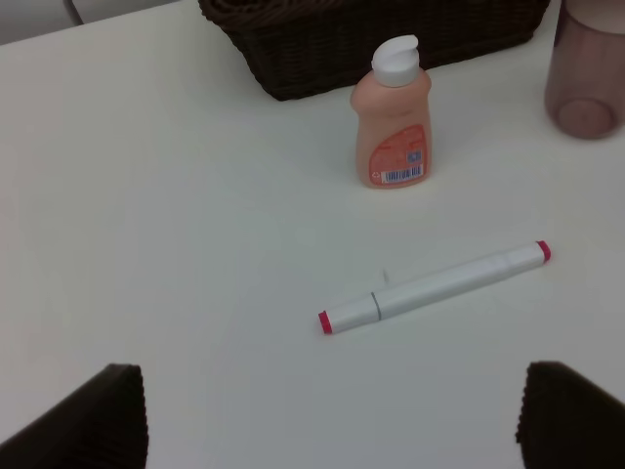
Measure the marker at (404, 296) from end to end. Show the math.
Real size: about 15.6 cm
Opposite edges: (322, 323), (550, 251)
Size in pixels = sqrt((550 - 322)^2 + (323 - 251)^2) = 239 px
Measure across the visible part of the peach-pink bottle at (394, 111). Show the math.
Real size: about 4.9 cm
Opposite edges: (356, 111), (429, 111)
Size in pixels = 429 - 356 = 73 px
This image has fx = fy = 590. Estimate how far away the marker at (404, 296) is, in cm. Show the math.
Depth = focal length * real size / size in pixels = 590 * 15.6 / 239 = 38.5 cm
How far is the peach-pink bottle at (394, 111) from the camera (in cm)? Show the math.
Depth = focal length * real size / size in pixels = 590 * 4.9 / 73 = 39.6 cm
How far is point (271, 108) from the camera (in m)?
0.507
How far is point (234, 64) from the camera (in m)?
0.544
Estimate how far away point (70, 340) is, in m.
0.399
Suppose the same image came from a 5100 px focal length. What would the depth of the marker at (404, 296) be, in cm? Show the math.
Depth = focal length * real size / size in pixels = 5100 * 15.6 / 239 = 332.9 cm
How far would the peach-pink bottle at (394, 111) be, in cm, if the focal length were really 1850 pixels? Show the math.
Depth = focal length * real size / size in pixels = 1850 * 4.9 / 73 = 124.2 cm
